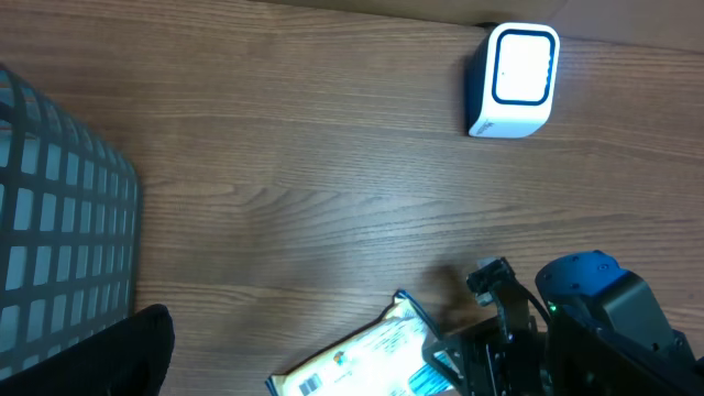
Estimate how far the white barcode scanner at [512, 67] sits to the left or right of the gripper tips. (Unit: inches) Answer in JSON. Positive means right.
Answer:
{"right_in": 7.3}
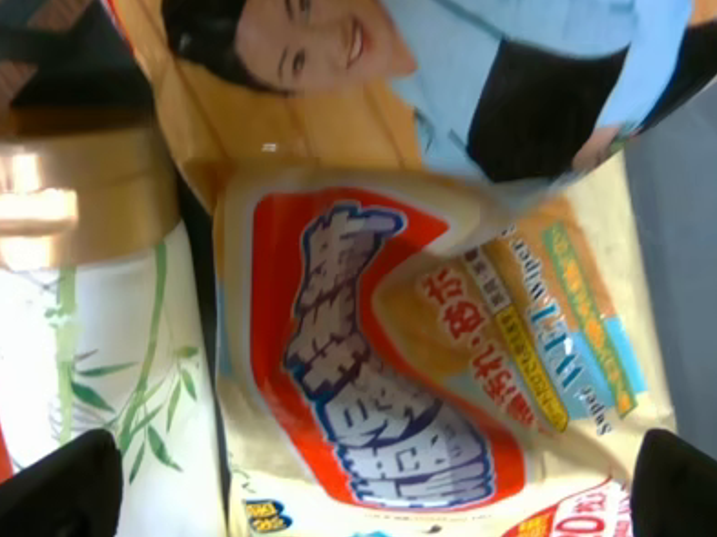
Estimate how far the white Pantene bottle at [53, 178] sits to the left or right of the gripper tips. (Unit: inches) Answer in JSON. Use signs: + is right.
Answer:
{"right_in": -2.4}
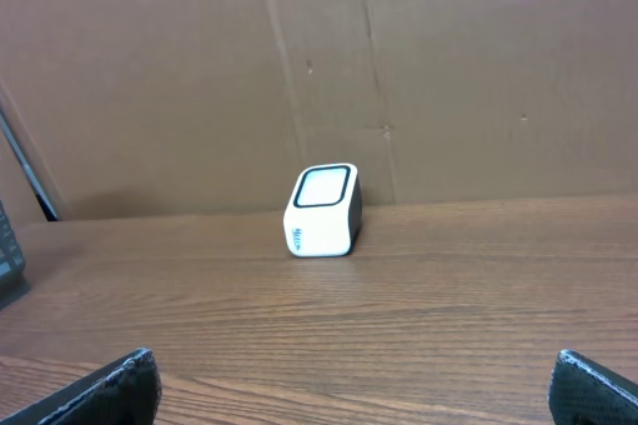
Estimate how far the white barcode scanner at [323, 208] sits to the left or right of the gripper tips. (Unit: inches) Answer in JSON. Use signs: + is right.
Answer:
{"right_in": -1.6}
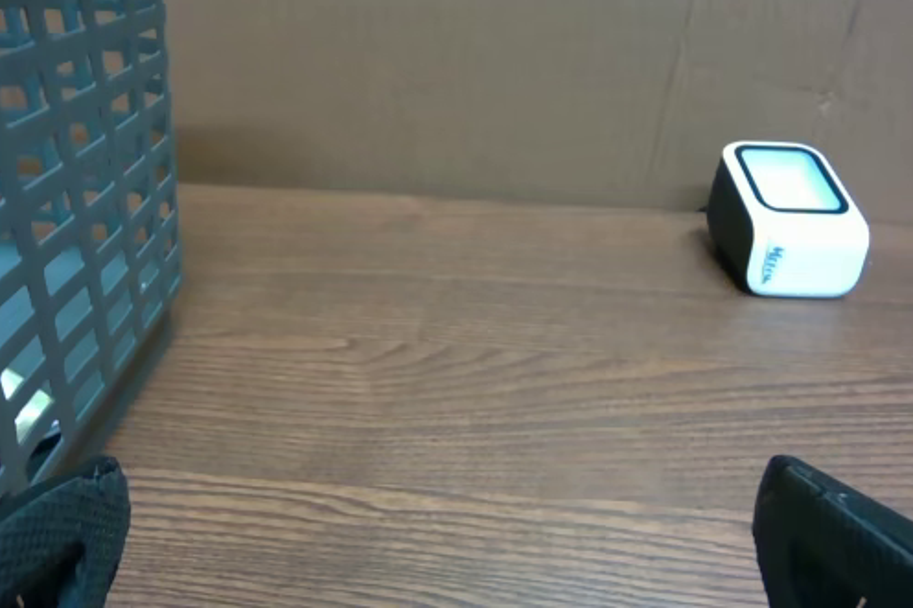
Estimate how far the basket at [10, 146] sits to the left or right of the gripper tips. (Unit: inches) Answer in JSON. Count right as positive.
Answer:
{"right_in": -5.4}
